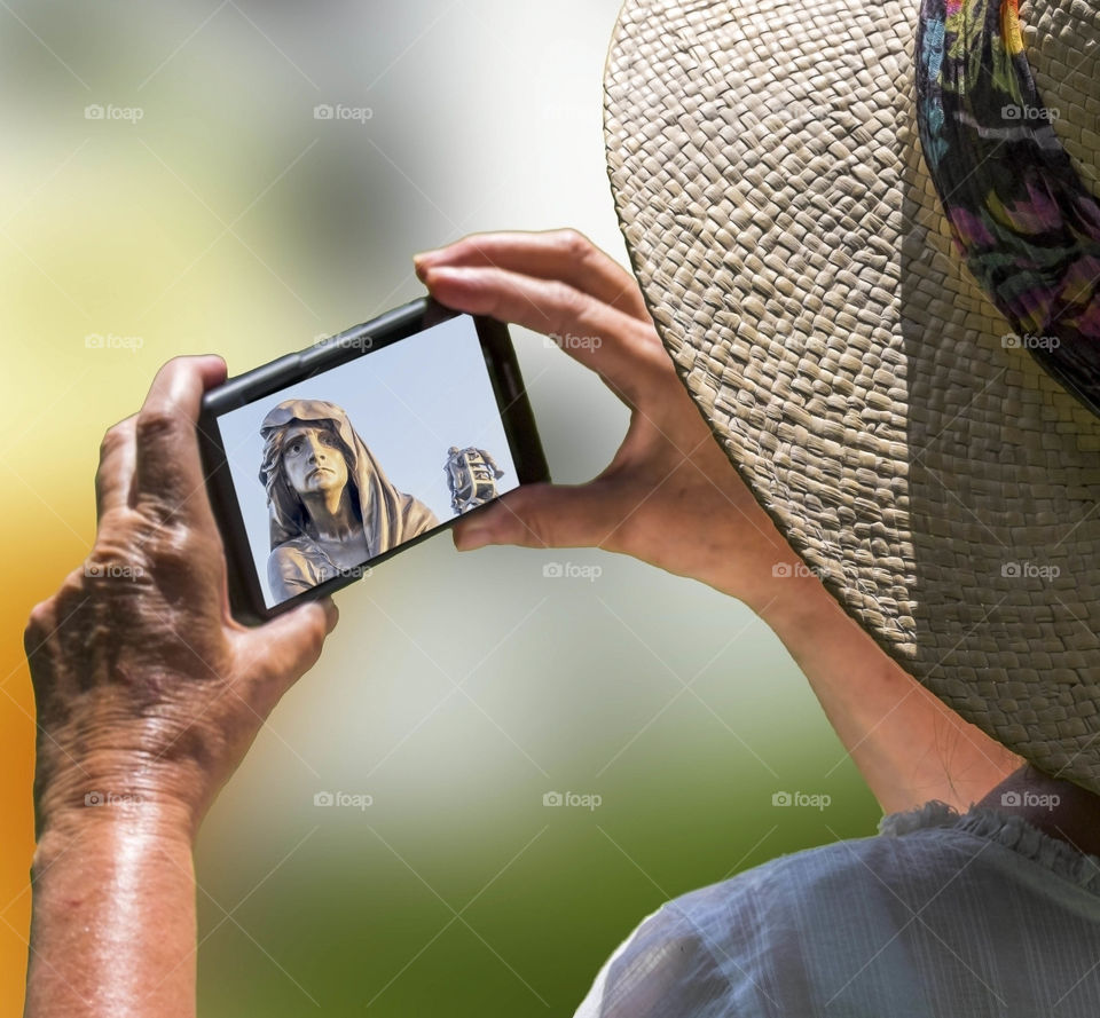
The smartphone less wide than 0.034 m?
no

